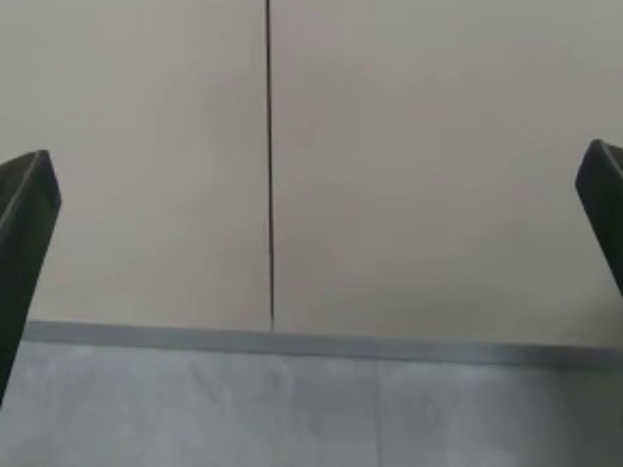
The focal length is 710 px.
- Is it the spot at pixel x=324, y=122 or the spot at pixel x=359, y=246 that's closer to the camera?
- The spot at pixel x=324, y=122, by the look of it.
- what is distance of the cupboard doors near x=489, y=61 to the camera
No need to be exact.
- Somewhere near 20 in.
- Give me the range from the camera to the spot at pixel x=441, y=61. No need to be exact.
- Somewhere near 20 in.
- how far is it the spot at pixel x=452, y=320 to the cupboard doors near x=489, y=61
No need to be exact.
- I get 11 in.
